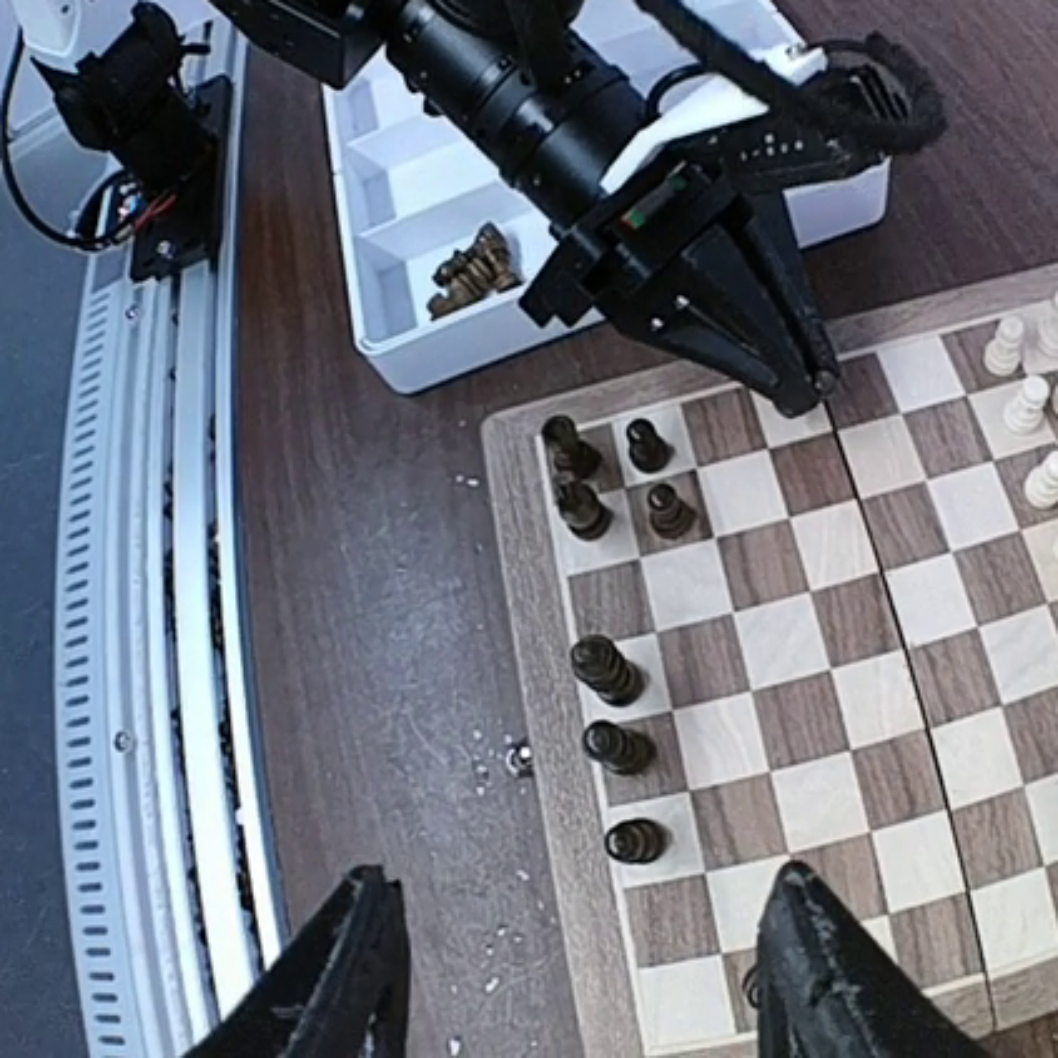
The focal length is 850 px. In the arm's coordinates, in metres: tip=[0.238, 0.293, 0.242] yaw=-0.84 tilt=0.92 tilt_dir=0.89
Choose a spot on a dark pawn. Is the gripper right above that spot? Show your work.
Dark pawn: pixel (620, 750)
Going straight down, the gripper lands at: (699, 880)
Gap right in the image: about -0.021 m
Gap up in the image: about 0.044 m
Image right, in the arm's axes = (cos(yaw), sin(yaw)) = (cos(-0.84), sin(-0.84)) = (0.667, -0.745)
Image up, in the arm's axes = (-sin(yaw), cos(yaw)) = (0.745, 0.667)
Move = gap right * image right + gap up * image up = -0.021 * (0.667, -0.745) + 0.044 * (0.745, 0.667) = (0.019, 0.045) m
Target = tip + move = (0.238, 0.293) + (0.019, 0.045) = (0.257, 0.338) m
Length of the move = sqrt(0.019^2 + 0.045^2) = 0.049 m
Lined up (within 0.02 m)? 0.049 >= 0.02, so no
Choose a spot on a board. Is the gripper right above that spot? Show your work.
Board: pixel (871, 705)
Going straight down, the gripper lands at: (699, 880)
Gap right in the image: about 0.066 m
Gap up in the image: about 0.057 m
Image right, in the arm's axes = (cos(yaw), sin(yaw)) = (cos(-0.84), sin(-0.84)) = (0.667, -0.745)
Image up, in the arm's axes = (-sin(yaw), cos(yaw)) = (0.745, 0.667)
Move = gap right * image right + gap up * image up = 0.066 * (0.667, -0.745) + 0.057 * (0.745, 0.667) = (0.086, -0.011) m
Target = tip + move = (0.238, 0.293) + (0.086, -0.011) = (0.324, 0.282) m
Length of the move = sqrt(0.086^2 + (-0.011)^2) = 0.087 m
Lined up (within 0.02 m)? 0.087 >= 0.02, so no
